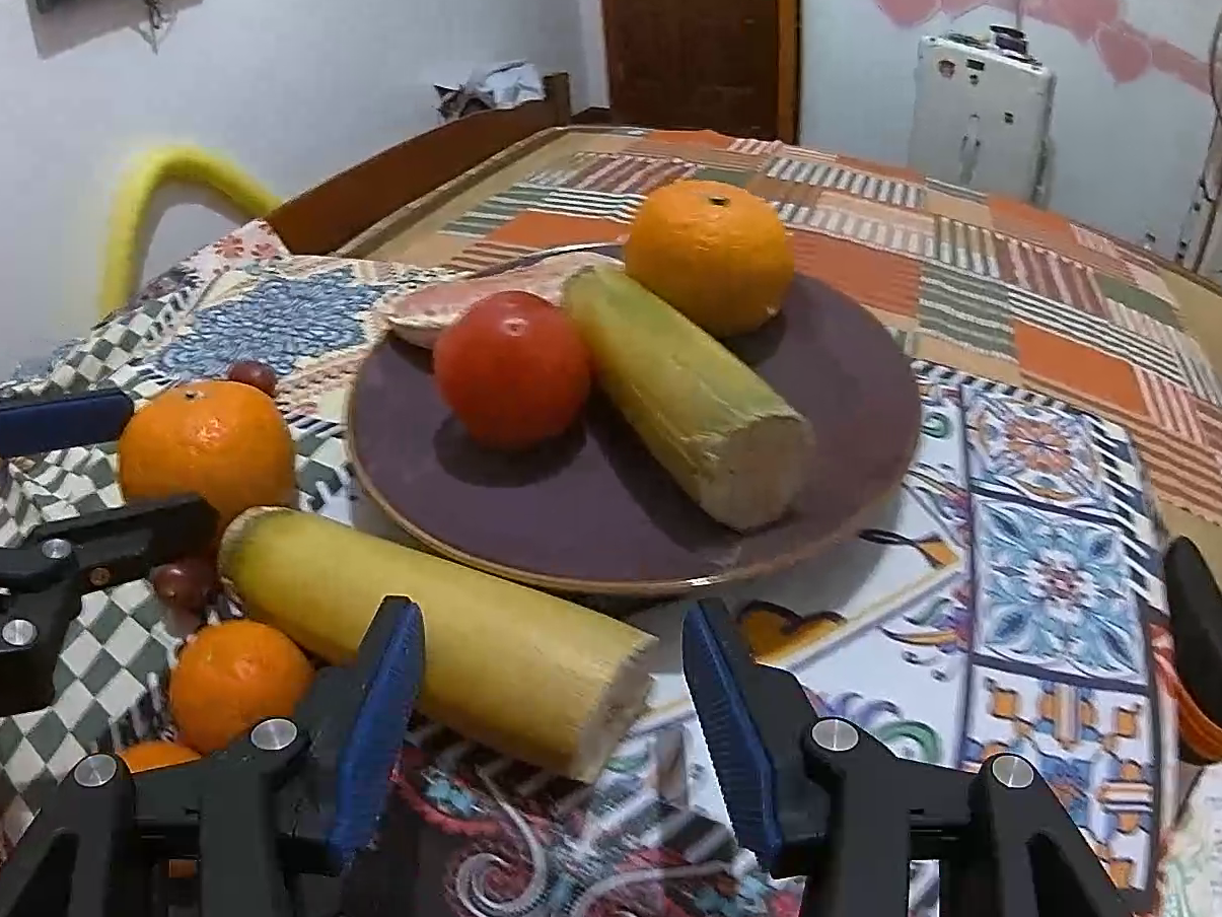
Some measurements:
### To land on the dark brown round plate at (586, 515), should the red tomato at (513, 364) move up or down on screen?
[A] up
[B] down
[B]

### Is the width of the red tomato at (513, 364) under 90 millimetres?
[A] Yes
[B] No
[A]

